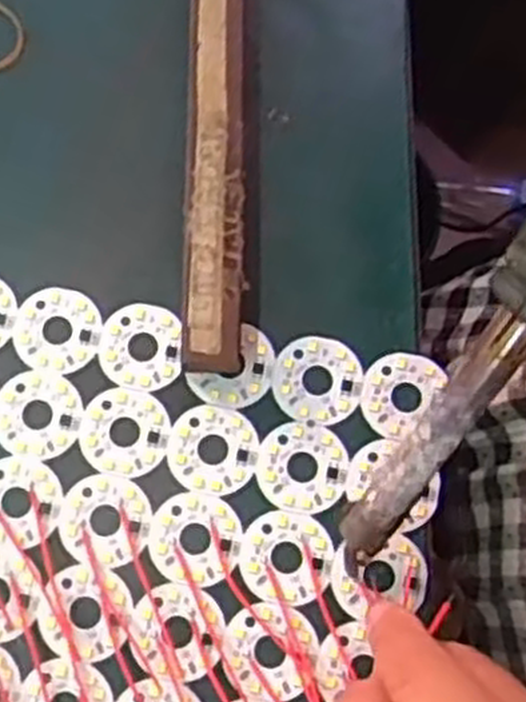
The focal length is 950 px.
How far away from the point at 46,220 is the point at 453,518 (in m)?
0.189

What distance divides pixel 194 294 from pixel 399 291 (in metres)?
0.074

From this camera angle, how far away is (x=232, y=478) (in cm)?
31.8

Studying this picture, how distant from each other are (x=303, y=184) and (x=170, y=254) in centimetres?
5.5

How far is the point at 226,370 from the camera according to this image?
325mm

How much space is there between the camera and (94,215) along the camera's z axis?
1.114 feet

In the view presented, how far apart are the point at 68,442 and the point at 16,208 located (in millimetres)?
88

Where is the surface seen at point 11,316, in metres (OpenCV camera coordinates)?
(-0.089, -0.012, 0.327)

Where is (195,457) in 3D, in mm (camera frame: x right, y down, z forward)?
(-23, 36, 319)

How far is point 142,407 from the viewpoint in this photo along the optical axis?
323mm

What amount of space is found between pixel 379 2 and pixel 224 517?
20.2 centimetres

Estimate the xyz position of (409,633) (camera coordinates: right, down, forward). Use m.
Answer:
(0.041, 0.081, 0.272)

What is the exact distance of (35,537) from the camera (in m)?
0.308

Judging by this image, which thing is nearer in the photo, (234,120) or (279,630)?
(279,630)

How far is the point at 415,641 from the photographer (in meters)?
0.268

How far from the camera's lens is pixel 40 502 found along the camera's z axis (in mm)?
311

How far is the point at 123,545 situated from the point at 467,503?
0.133 metres

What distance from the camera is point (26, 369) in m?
0.323

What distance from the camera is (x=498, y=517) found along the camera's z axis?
0.347 m
